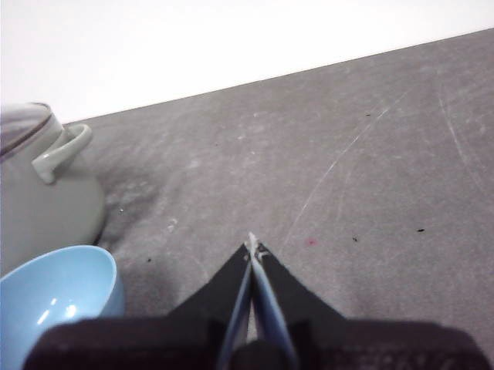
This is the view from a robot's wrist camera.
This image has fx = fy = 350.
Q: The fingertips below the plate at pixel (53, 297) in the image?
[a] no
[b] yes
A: a
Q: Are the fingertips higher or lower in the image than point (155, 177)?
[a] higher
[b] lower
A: b
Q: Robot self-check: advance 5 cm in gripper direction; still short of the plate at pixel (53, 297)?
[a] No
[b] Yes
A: b
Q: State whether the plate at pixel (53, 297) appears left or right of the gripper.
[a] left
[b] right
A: a
